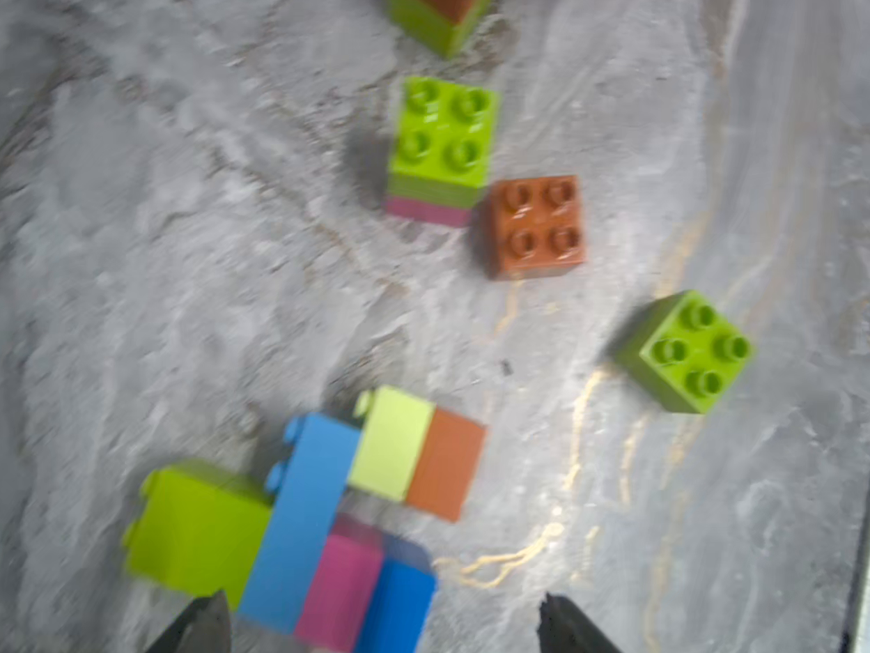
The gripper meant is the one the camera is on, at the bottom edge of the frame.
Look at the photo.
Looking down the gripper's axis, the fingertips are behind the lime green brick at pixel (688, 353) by 3.5in.
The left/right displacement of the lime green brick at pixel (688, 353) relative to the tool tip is 4.3in right.
